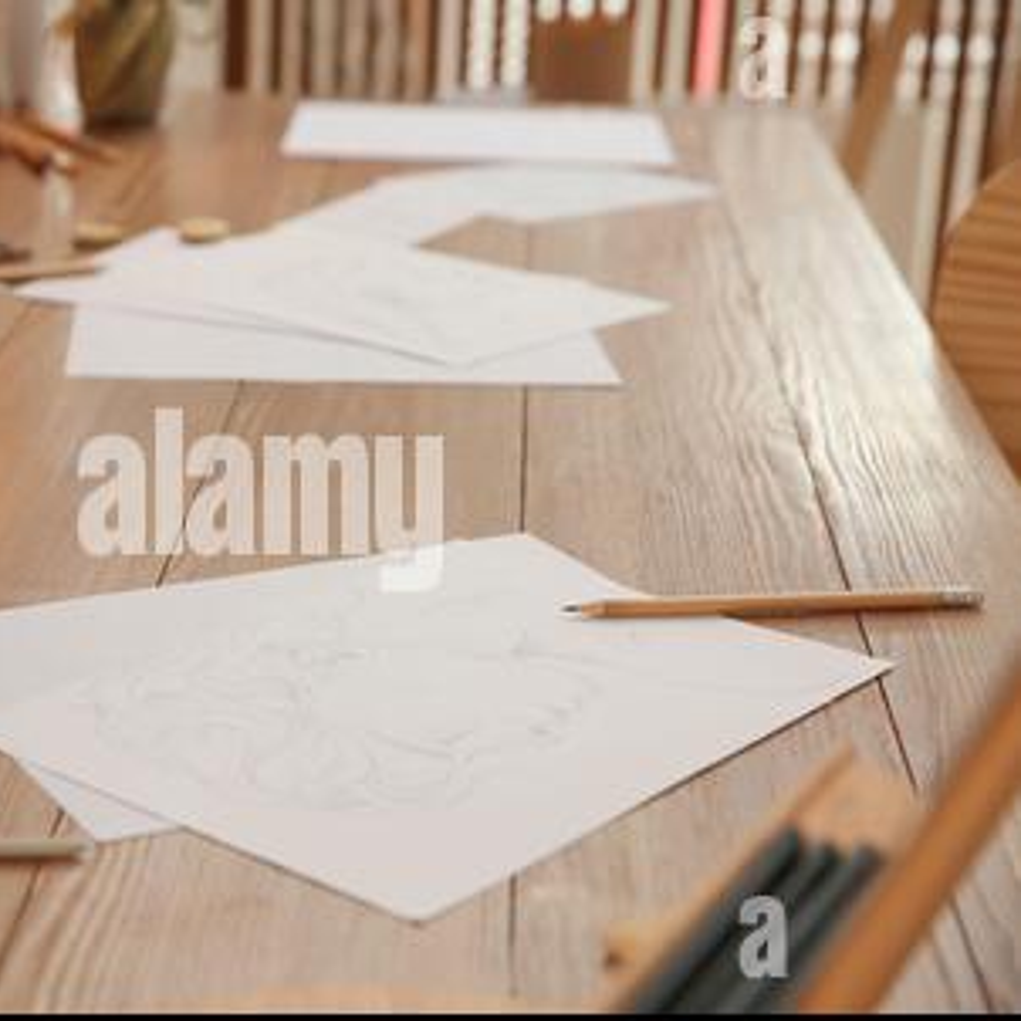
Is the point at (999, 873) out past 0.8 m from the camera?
yes
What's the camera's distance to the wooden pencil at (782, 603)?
1.4 m
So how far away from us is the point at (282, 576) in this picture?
1.5 m
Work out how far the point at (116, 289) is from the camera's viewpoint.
1.9 m
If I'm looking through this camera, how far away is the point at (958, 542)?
1.5 m
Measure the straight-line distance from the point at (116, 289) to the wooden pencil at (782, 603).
0.6 m
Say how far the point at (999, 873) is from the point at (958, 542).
0.3 m
